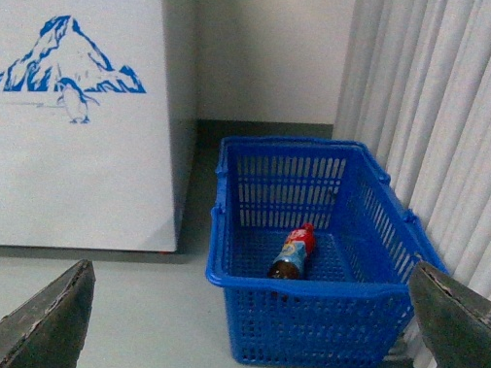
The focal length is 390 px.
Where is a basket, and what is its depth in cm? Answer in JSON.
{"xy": [314, 331], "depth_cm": 59.9}
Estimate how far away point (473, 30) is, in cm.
46.4
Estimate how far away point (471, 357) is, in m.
0.08
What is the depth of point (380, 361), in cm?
64.4
